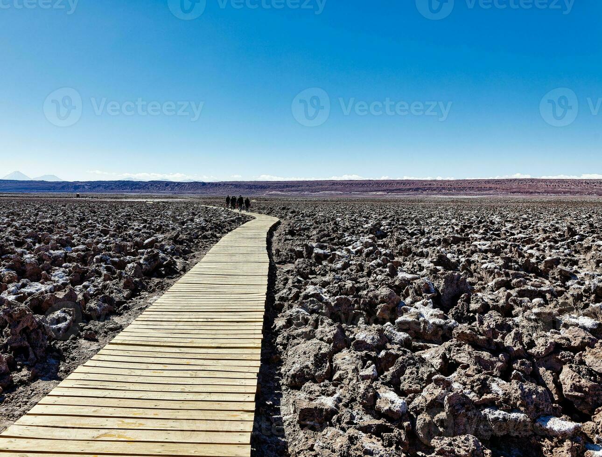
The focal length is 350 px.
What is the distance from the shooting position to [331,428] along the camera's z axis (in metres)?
3.12

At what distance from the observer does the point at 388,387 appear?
3475 millimetres

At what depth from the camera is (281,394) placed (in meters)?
3.79

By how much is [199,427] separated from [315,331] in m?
2.17

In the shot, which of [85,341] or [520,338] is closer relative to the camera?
[520,338]

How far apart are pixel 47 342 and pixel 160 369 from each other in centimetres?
190

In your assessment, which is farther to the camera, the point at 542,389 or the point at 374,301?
the point at 374,301

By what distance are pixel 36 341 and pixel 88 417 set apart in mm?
2020

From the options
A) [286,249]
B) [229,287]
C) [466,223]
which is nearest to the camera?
[229,287]

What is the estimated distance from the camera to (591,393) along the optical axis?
3121 mm

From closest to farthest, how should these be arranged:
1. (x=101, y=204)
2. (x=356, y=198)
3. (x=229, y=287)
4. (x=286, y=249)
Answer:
(x=229, y=287), (x=286, y=249), (x=101, y=204), (x=356, y=198)

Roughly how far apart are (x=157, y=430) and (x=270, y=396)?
3.95 feet

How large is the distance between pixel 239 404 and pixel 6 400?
2.39 meters

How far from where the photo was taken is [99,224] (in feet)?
51.1

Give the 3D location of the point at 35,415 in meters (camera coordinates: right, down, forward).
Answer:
(-2.26, 1.60, 3.02)

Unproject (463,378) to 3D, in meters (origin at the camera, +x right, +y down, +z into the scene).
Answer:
(1.56, 1.44, 3.40)

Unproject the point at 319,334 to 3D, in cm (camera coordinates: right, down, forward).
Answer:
(24, 140, 470)

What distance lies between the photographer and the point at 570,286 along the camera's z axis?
20.2ft

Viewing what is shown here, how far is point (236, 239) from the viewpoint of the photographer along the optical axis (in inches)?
557

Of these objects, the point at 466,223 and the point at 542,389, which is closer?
the point at 542,389

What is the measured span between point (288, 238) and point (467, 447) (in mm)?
11735

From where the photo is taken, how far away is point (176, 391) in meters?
3.49

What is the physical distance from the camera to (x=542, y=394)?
3.07 metres
